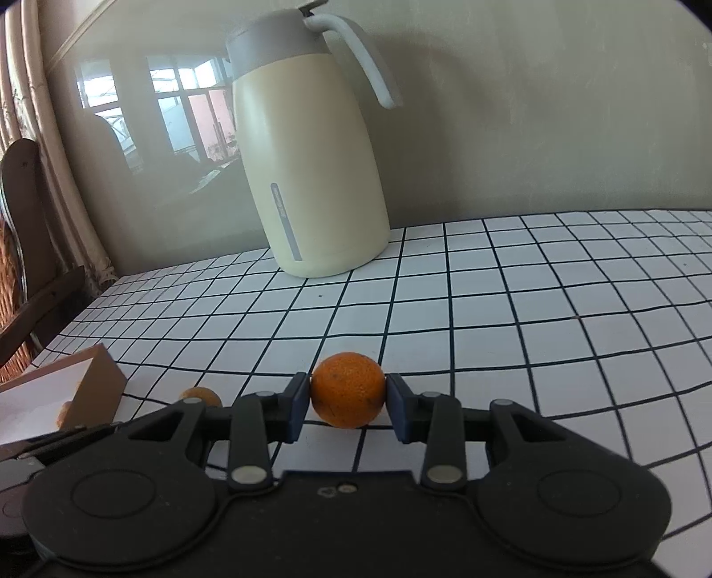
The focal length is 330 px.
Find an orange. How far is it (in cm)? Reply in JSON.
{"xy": [347, 392], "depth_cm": 13.0}
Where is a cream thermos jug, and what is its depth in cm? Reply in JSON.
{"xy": [302, 137], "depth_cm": 26.0}
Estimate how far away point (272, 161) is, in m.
0.273
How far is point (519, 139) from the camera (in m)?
0.324
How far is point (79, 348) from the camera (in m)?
0.348
